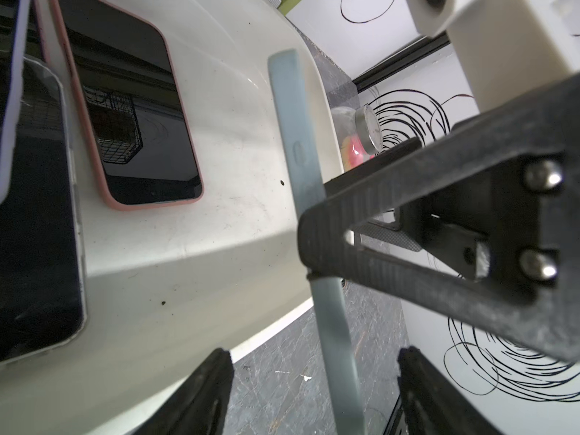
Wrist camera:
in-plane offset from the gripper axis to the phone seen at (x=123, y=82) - 6 inches left, then 4 inches up
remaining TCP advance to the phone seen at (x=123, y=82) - 6 inches
